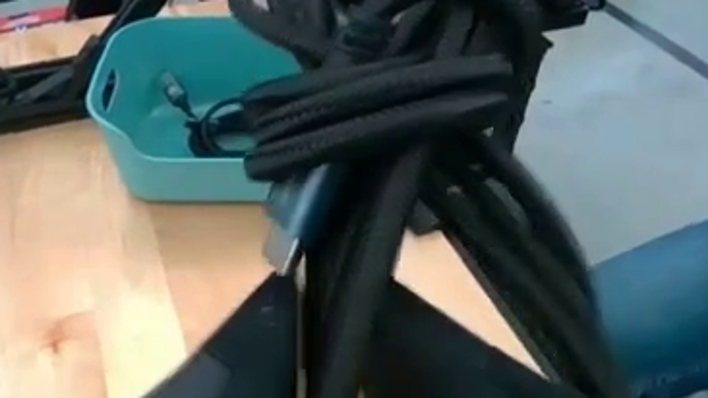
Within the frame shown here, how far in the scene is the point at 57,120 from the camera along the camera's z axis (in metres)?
0.49

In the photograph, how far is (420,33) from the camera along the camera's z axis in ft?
0.32

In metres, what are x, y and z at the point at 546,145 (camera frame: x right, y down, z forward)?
(0.539, -0.153, 1.884)

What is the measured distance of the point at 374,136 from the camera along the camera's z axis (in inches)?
3.51

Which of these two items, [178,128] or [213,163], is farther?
[178,128]

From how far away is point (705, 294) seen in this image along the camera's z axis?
2.199 ft

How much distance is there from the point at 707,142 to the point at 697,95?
244mm

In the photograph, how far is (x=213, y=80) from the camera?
493 mm

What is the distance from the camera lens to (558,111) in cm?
201.4

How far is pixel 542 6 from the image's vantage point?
0.65 meters

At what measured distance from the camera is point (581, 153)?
6.117ft

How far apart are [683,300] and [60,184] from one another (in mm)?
597

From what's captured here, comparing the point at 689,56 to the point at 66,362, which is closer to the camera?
the point at 66,362

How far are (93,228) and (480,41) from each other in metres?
0.37

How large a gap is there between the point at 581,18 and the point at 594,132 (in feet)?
4.48

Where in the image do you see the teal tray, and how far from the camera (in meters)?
[109,84], 0.431 meters

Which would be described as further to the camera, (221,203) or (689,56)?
(689,56)

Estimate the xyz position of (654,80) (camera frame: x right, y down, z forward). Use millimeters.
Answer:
(963, -387, 2180)
